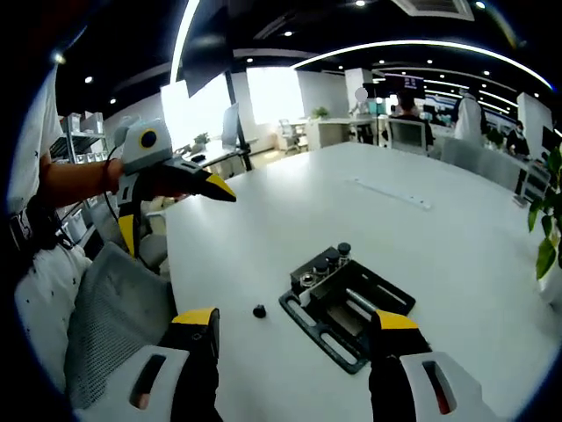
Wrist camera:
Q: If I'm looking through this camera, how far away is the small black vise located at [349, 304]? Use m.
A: 0.21 metres
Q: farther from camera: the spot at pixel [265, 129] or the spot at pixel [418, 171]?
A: the spot at pixel [265, 129]
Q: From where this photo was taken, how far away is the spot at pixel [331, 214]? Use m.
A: 0.44 metres
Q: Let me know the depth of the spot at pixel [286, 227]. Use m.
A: 0.42 metres
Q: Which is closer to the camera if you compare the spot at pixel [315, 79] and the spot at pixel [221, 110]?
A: the spot at pixel [221, 110]
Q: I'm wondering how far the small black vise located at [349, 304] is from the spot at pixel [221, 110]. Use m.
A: 4.73 metres
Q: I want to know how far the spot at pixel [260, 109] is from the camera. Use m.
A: 4.20 metres
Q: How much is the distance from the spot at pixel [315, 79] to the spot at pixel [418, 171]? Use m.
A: 5.84 metres
